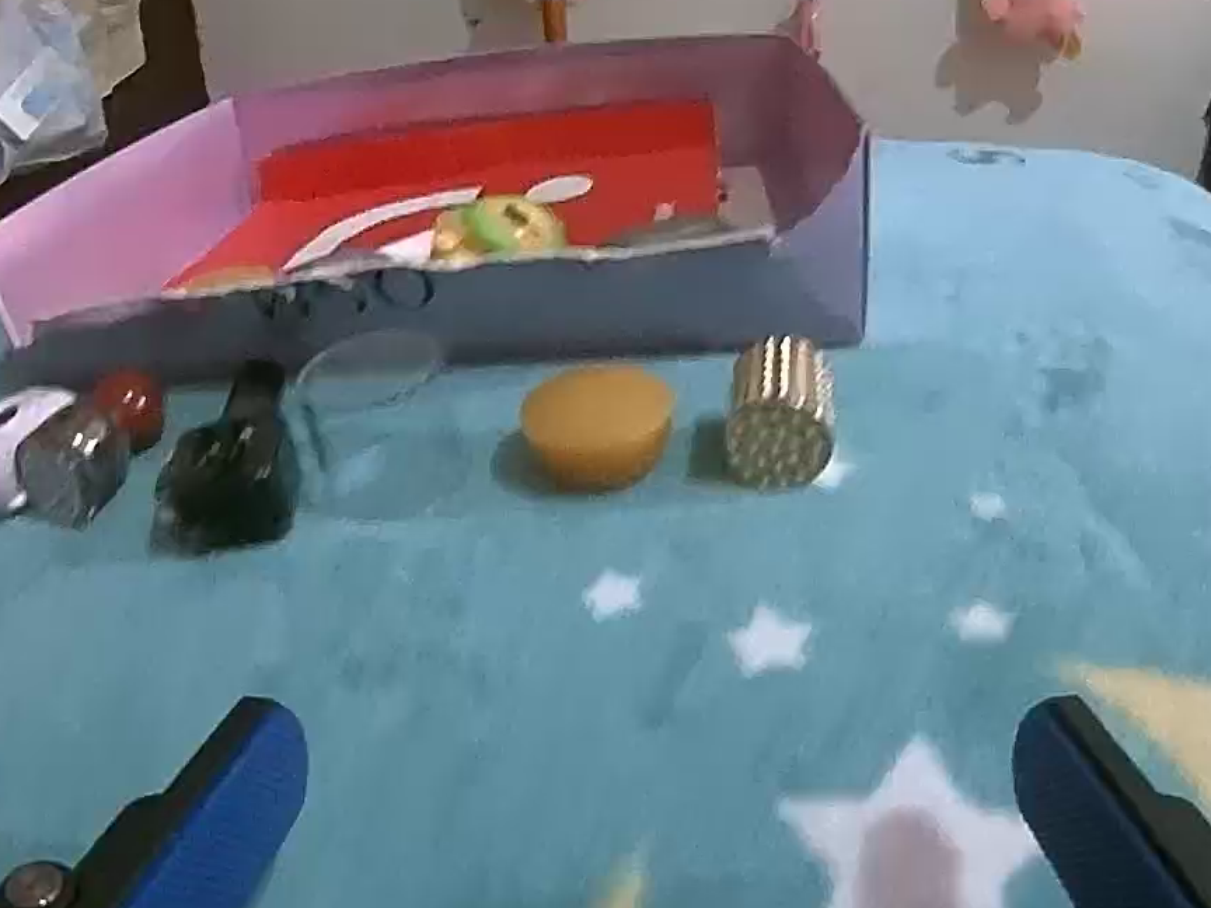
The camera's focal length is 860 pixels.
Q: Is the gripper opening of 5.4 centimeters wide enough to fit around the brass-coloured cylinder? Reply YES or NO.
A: YES
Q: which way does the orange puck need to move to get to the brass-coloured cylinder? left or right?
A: right
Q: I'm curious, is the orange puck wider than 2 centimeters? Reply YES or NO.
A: YES
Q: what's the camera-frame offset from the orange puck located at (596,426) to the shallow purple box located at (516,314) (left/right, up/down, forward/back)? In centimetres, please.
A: 2.6 to the left; 3.4 up; 4.5 forward
